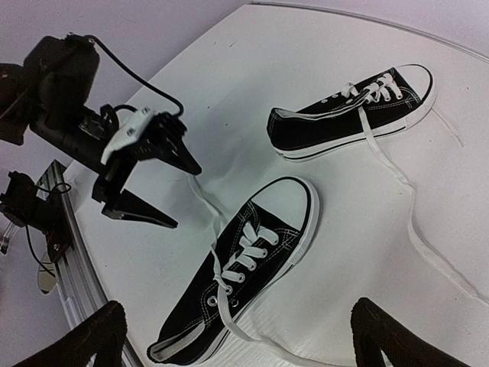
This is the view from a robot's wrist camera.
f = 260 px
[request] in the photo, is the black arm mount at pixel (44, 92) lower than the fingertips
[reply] No.
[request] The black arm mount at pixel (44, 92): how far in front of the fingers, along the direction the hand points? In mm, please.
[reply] 147mm.
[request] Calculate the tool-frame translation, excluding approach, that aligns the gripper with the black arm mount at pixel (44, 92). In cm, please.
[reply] Left 18.3cm, up 8.0cm.
